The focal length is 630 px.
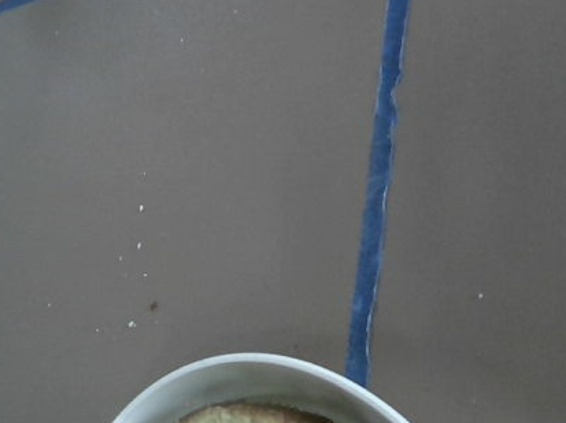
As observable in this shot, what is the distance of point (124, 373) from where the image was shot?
29.7 centimetres

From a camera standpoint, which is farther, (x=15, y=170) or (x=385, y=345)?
(x=15, y=170)

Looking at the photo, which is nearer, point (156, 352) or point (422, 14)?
point (422, 14)

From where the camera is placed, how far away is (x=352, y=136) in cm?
25.3

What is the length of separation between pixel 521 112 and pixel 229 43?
14.6 centimetres

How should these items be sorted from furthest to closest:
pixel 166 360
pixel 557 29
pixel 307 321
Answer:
pixel 166 360 > pixel 307 321 > pixel 557 29

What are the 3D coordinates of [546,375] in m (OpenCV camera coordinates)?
(0.080, 0.050, 0.193)

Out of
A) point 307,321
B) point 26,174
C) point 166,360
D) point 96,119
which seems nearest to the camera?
point 307,321

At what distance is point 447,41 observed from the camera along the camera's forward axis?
239 millimetres

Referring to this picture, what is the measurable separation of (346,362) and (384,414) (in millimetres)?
39

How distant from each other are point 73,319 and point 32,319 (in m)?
0.04

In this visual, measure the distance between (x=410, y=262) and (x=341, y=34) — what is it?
10.2cm

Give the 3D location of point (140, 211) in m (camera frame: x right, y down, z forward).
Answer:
(-0.071, 0.000, 0.315)

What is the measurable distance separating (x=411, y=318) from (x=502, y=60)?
0.10m

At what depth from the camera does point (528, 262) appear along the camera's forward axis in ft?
0.67

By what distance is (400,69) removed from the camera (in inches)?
9.75

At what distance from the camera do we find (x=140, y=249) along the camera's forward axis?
1.015 ft

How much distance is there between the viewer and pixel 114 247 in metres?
0.32

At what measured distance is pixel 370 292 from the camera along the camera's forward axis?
233mm

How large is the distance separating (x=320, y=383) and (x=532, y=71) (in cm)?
12.6

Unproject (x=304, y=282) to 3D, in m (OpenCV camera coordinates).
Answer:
(0.009, 0.028, 0.250)

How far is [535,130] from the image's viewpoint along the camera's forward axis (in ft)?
0.70

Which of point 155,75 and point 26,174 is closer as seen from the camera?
point 155,75
